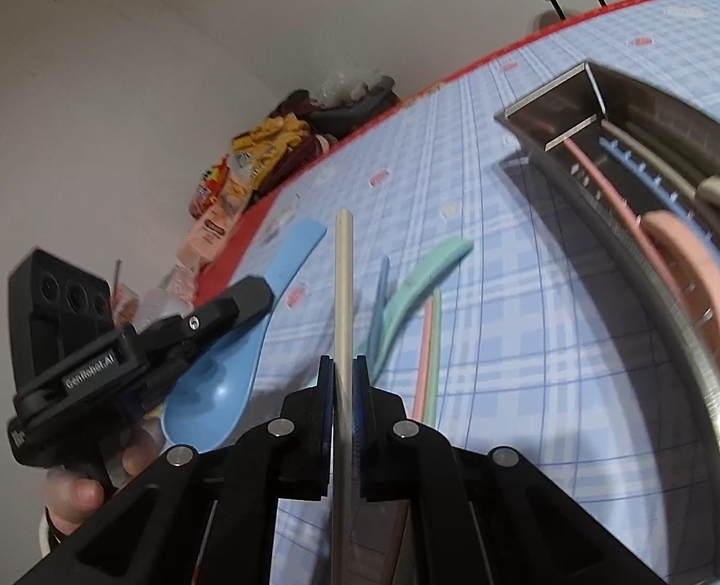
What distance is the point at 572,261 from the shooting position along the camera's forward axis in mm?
143

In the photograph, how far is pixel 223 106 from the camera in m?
0.993

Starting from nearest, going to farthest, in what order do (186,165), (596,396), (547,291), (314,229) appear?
(596,396)
(547,291)
(314,229)
(186,165)

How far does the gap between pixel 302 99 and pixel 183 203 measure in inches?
23.45

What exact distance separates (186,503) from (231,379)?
0.092m

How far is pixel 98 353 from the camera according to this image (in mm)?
101

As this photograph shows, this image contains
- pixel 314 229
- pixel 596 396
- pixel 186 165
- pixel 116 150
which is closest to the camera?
pixel 596 396

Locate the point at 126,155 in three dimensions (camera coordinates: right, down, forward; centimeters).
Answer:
(-67.0, -39.3, 70.8)

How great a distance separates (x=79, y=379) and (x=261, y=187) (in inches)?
32.01

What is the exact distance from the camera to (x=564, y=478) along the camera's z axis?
0.305ft

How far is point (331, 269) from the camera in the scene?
31.2 cm

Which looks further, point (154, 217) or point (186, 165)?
point (186, 165)

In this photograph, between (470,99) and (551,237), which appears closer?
(551,237)

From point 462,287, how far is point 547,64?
0.296 meters

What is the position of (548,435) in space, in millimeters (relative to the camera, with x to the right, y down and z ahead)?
(78, 59, 108)

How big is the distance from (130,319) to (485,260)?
20.11 inches

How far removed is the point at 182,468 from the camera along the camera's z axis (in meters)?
0.062

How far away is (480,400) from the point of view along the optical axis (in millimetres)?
141

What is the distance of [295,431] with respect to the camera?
81mm

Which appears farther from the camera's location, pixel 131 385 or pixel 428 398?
pixel 428 398

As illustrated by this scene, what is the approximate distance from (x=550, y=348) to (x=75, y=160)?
41.08 inches

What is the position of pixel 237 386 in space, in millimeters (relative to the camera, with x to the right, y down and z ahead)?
(-56, 44, 141)

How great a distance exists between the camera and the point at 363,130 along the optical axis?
1.708ft
